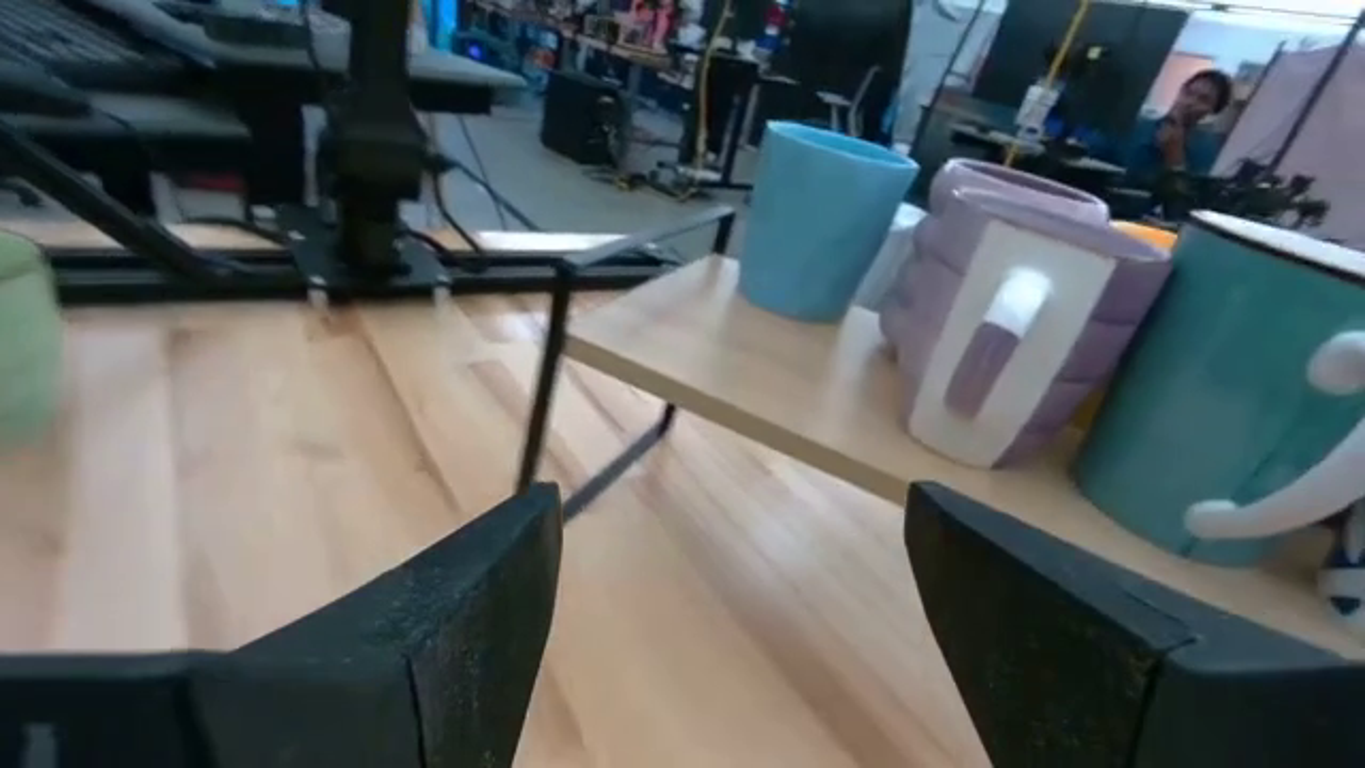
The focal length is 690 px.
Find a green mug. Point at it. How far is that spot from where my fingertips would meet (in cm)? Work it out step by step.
Where the fingertips would meet: pixel (743, 506), depth ≈ 10.9 cm
Green mug: pixel (30, 316), depth ≈ 36.1 cm
Forward = object depth - fingertip depth = 36.1 - 10.9 = 25.2 cm
Right of the fingertips ≈ -35.0 cm
Down from the fingertips ≈ -5.6 cm
Distance = √(forward² + right² + down²) = √(25.2² + (-35.0)² + (-5.6)²) = 43.5 cm
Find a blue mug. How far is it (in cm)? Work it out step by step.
Pixel: (832, 182)
Edge pixels: (751, 208), (880, 243)
Span in the image = √((880 - 751)² + (243 - 208)²) = 134 px
Actual span ≈ 7.6 cm
Distance = focal length × actual span / span in the image = 690 × 7.6 / 134 = 39.1 cm
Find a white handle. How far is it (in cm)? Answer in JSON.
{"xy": [1325, 491], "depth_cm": 22.2}
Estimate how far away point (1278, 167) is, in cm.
275.4
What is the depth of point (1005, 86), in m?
2.801
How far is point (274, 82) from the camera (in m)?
0.813
